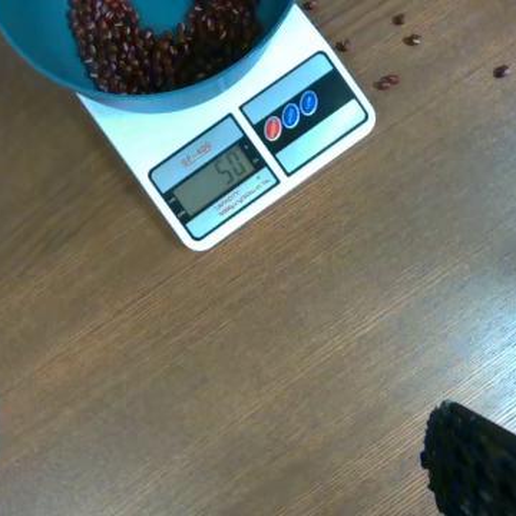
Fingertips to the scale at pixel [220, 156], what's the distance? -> 230 millimeters
